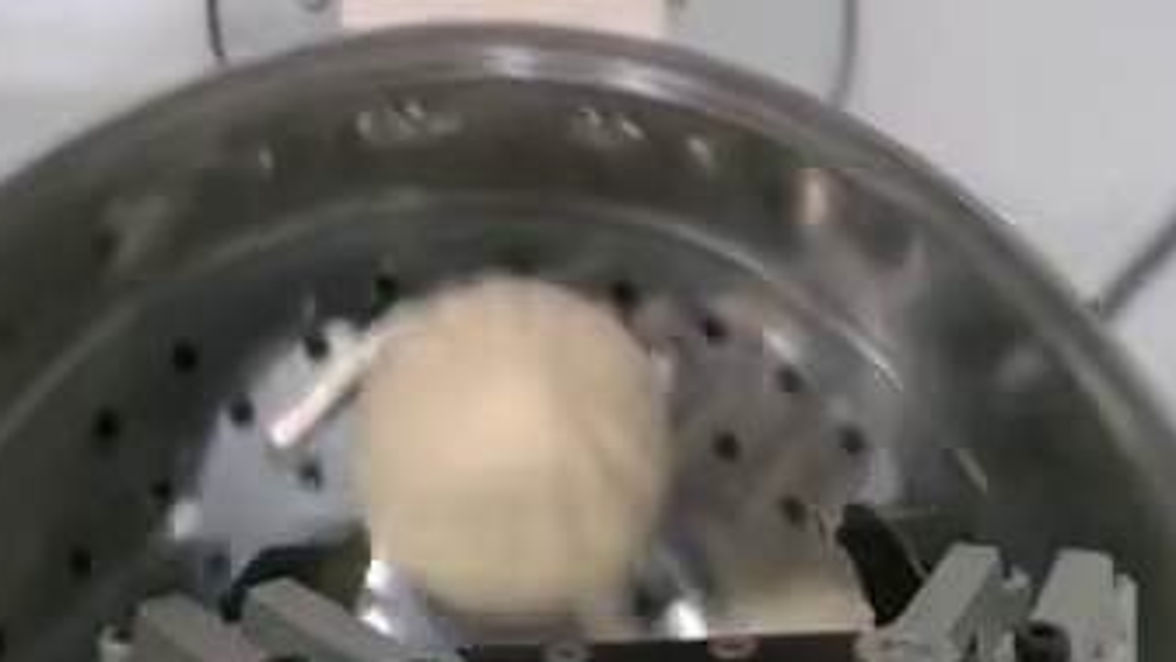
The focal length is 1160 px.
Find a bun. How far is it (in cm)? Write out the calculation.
Location: (519, 446)
Edges: (512, 278), (512, 614)
Size in pixels = 614 - 278 = 336 px
Physical size ~ 7.4 cm
Distance = focal length * physical size / size in pixels = 1160 * 7.4 / 336 = 25.5 cm
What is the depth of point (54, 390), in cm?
26.1
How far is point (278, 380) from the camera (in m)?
0.290
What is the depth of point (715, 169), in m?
0.262
